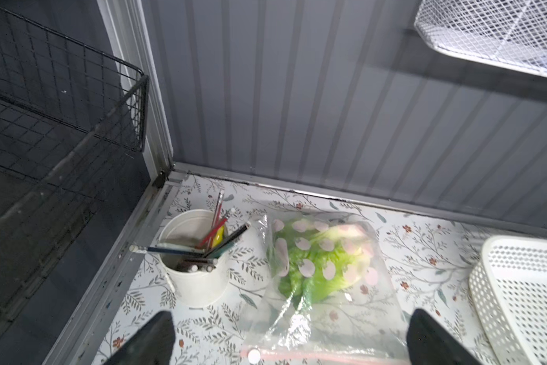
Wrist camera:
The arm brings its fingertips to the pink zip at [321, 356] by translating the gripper 45 mm right, 299 mm down and 163 mm forward.
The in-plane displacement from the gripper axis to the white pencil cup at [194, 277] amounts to 123 mm left and 177 mm down.
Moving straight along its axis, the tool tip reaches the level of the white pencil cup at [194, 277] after 185 mm.
